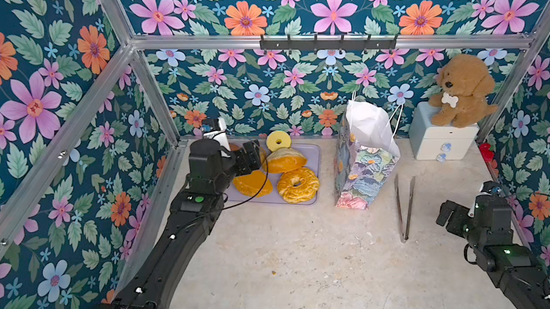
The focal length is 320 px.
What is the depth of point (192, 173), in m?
0.603
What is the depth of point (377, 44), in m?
0.935
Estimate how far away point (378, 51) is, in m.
0.999
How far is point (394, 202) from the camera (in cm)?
104.4
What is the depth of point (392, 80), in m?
1.083
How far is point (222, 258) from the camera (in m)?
0.926
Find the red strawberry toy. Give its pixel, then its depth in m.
(485, 151), 1.199 m
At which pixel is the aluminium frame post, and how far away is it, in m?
(509, 105), 1.091 m
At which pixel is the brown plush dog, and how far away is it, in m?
(466, 92), 0.931 m
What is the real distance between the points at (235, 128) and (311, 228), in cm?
51.3
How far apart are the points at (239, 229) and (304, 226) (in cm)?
20.2
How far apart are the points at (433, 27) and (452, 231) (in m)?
0.594
